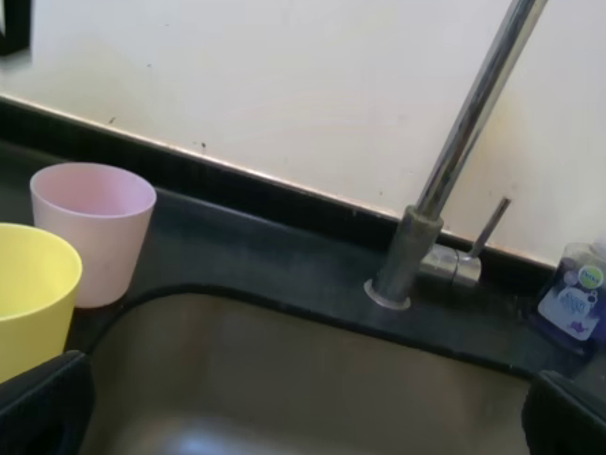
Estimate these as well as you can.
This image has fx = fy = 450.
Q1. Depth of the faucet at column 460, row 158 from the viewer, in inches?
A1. around 14 inches

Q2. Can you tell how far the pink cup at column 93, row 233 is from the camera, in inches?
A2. around 11 inches

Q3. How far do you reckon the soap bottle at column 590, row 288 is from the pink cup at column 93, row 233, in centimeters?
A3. around 43 centimeters

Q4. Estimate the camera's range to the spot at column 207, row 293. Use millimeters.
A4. around 360 millimeters

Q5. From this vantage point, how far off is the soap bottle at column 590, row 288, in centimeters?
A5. around 42 centimeters

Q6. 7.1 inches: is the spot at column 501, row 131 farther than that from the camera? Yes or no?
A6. yes

